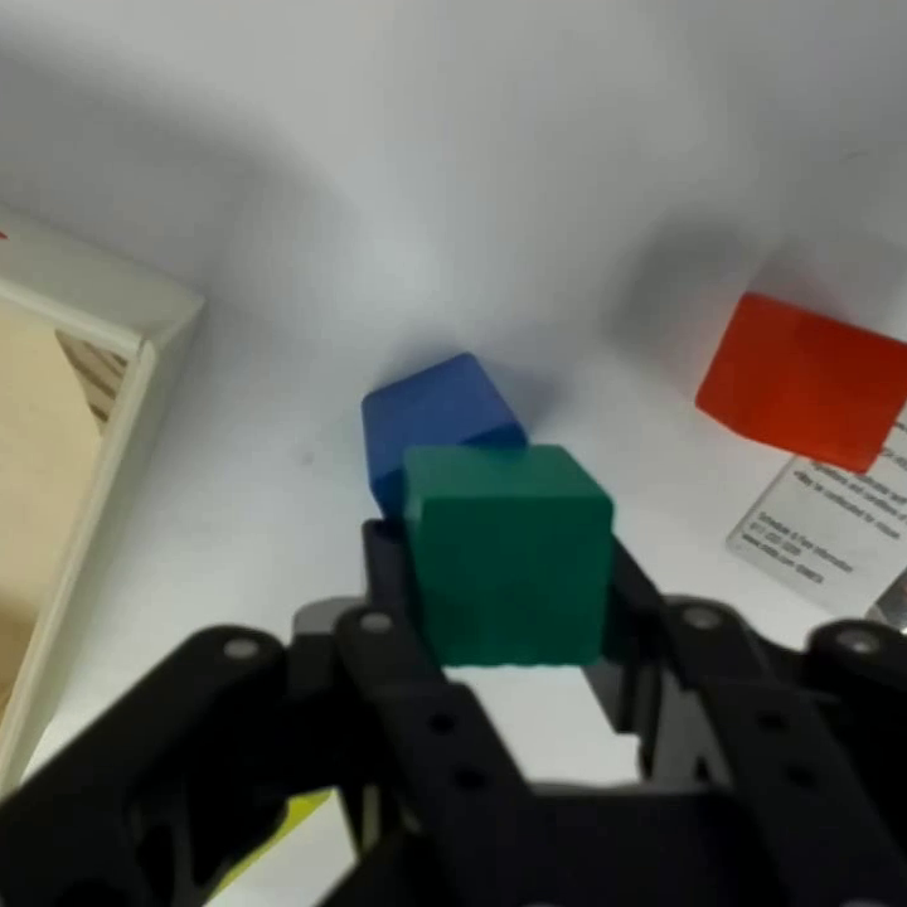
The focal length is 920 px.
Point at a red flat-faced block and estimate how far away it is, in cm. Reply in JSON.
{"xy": [813, 379], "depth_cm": 19.1}
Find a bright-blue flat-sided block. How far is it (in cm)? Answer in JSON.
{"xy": [435, 408], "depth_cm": 19.3}
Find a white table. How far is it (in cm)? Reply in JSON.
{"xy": [266, 541], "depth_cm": 24.0}
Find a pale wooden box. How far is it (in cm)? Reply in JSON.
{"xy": [90, 541], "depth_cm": 17.1}
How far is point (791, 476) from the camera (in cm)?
22.8
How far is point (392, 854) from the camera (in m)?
0.088
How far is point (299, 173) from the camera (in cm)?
20.9
